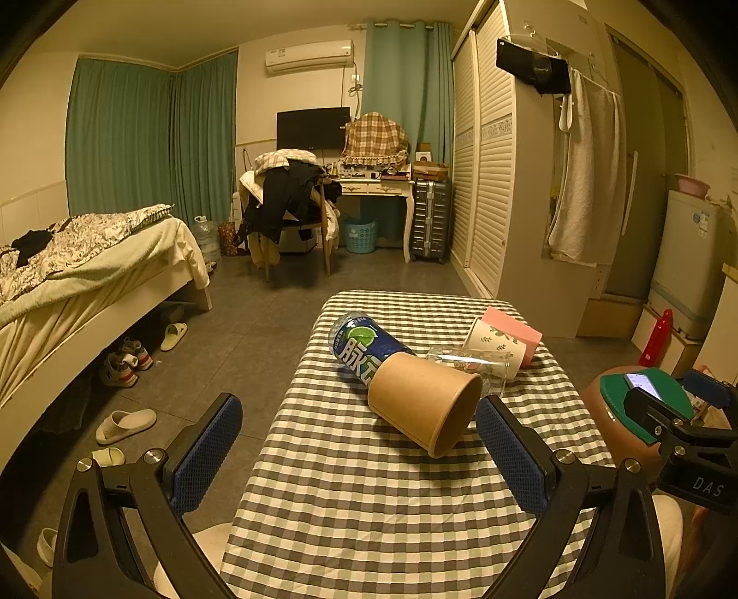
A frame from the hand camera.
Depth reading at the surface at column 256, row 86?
2.14 meters

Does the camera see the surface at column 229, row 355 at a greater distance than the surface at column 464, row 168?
no

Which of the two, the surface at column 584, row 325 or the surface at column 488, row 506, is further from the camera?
the surface at column 584, row 325

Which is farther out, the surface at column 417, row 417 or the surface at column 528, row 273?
the surface at column 528, row 273

